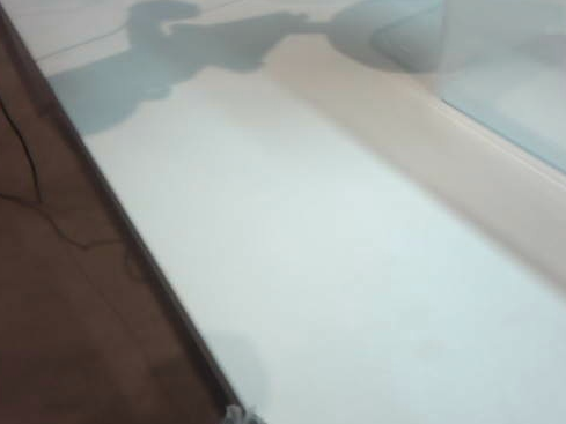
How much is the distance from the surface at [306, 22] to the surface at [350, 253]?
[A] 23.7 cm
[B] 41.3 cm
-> [A]
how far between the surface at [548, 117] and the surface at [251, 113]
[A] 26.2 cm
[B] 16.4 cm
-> [B]
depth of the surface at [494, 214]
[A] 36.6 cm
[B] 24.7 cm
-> [B]
